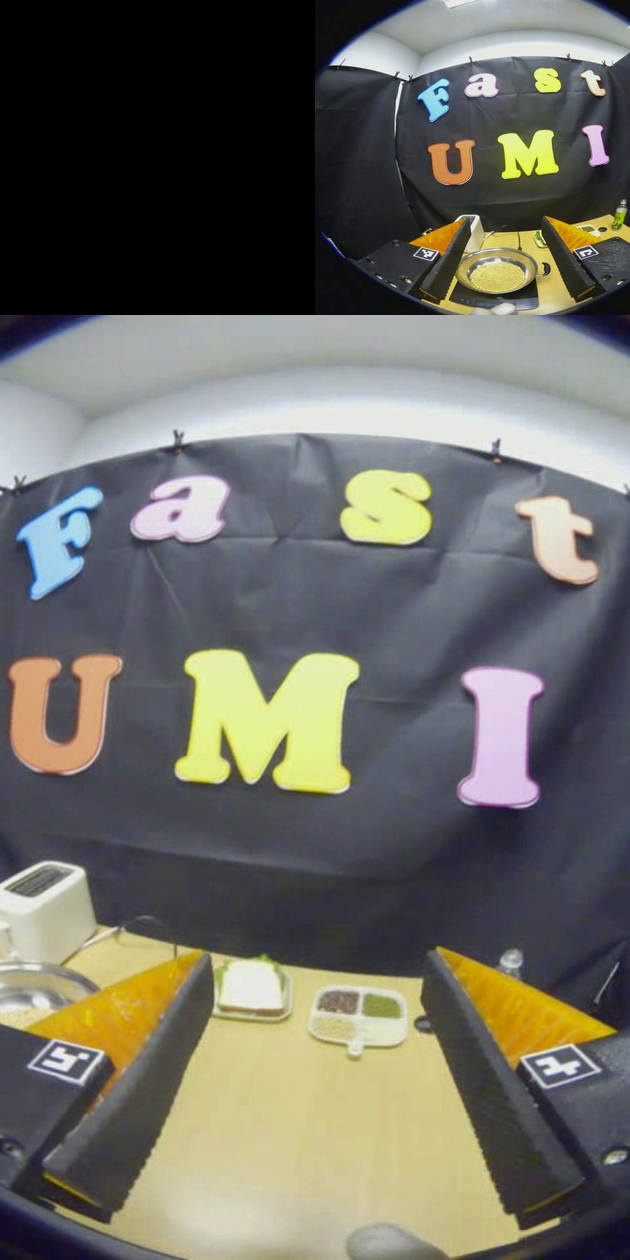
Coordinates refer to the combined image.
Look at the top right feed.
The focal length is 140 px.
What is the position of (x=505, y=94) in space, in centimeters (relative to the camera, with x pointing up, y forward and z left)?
(44.1, 76.5, -18.3)

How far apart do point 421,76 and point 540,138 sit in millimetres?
1056

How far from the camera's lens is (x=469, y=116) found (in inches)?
32.01

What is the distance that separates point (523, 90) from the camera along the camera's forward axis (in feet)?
2.427

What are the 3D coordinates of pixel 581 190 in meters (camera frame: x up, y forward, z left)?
(-0.230, 0.622, -0.633)

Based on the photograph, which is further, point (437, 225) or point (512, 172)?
point (437, 225)

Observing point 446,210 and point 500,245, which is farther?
point 446,210

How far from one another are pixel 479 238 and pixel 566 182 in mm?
595

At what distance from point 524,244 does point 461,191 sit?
0.477 m

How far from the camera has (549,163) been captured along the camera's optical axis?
0.697 m

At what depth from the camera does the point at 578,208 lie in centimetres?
62.8

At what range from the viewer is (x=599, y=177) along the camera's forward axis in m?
0.575

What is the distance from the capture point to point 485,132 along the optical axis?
0.789m

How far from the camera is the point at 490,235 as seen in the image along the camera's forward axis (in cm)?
65.8

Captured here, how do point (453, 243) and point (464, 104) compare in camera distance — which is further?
point (464, 104)

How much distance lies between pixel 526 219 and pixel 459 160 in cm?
55.5

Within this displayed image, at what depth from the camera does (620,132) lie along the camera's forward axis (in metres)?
0.512
